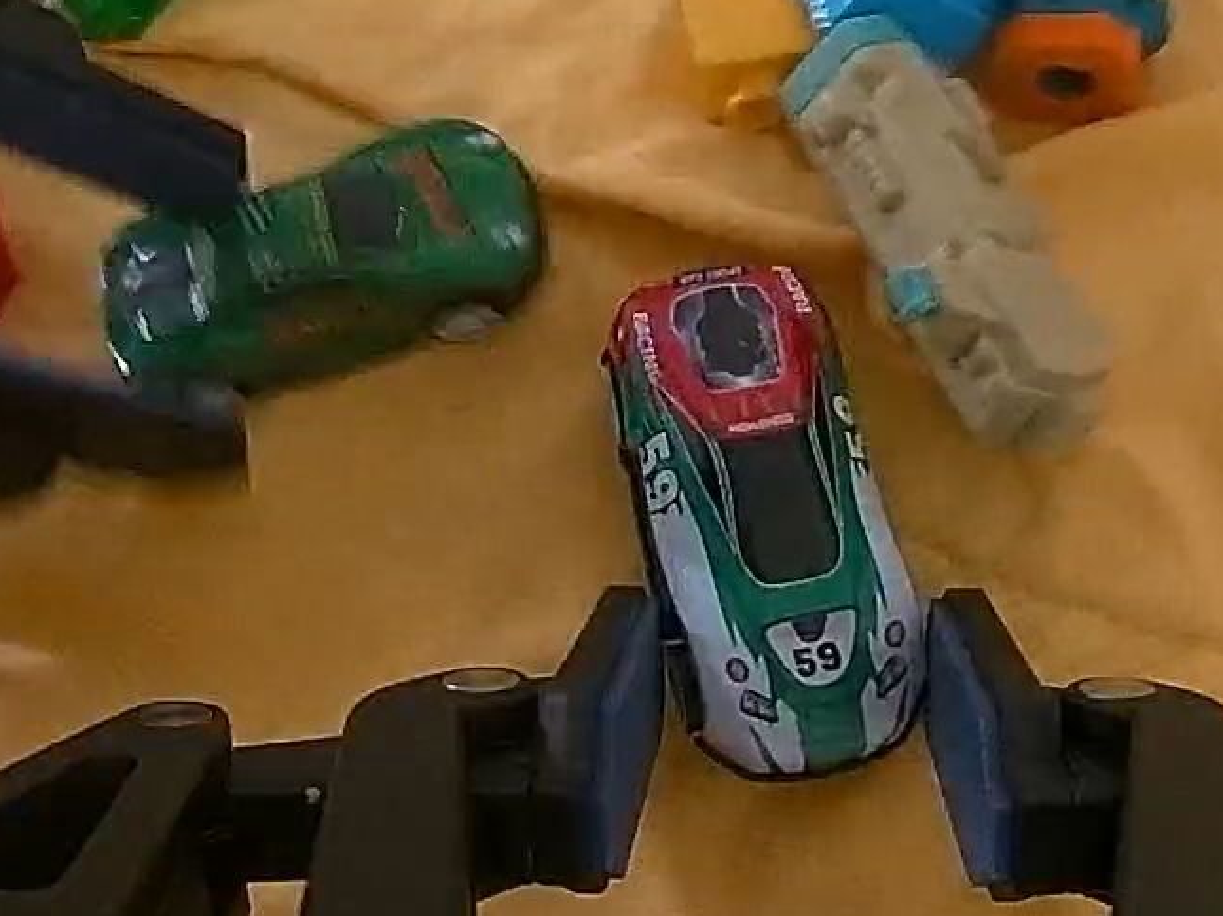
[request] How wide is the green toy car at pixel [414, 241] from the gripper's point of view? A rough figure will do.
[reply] 0.03 m
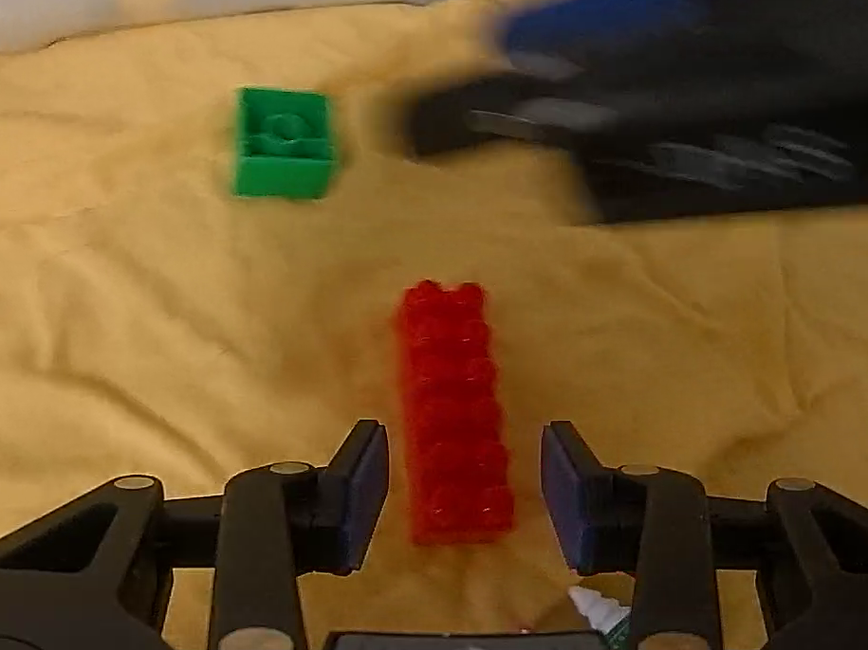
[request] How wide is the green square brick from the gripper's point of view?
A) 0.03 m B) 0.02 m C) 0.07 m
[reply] A
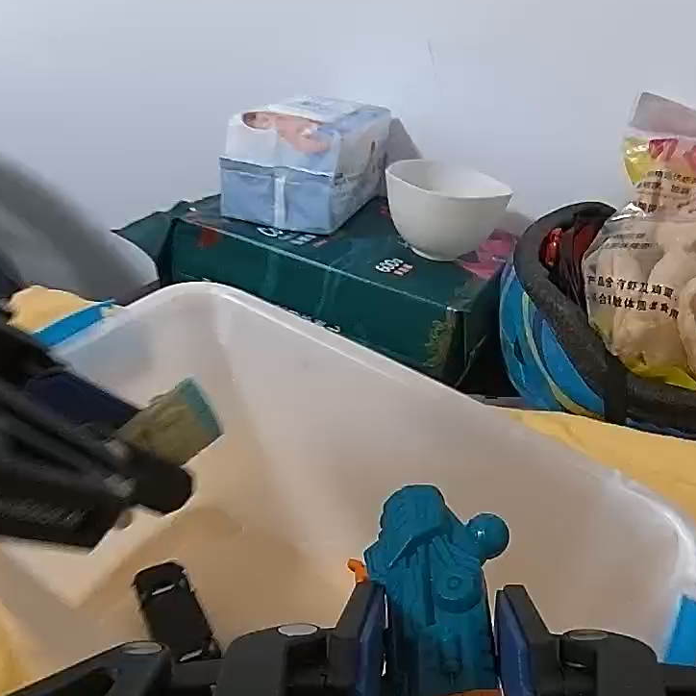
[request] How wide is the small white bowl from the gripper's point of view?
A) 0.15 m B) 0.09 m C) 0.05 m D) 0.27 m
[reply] B
